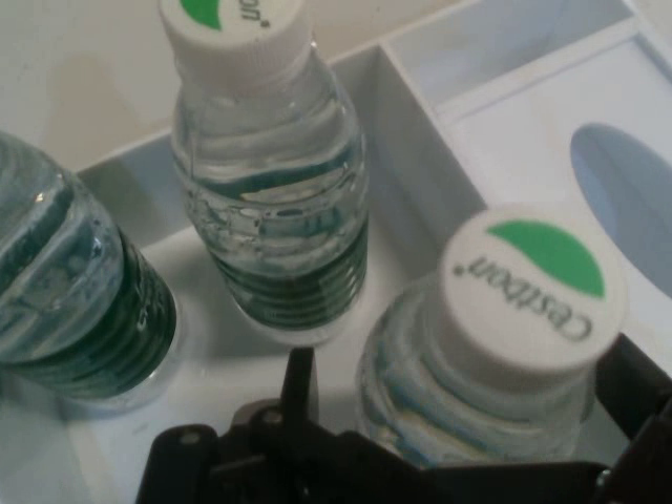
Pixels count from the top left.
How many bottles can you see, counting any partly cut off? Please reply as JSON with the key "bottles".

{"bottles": 3}

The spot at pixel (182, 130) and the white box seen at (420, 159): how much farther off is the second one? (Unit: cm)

11.6 cm

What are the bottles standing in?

A white compartmented tray.

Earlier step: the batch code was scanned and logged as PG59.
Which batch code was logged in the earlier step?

The batch code logged was PG59.

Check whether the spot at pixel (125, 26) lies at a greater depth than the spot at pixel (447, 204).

Yep

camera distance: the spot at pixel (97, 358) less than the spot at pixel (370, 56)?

Yep

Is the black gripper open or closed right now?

It is open.

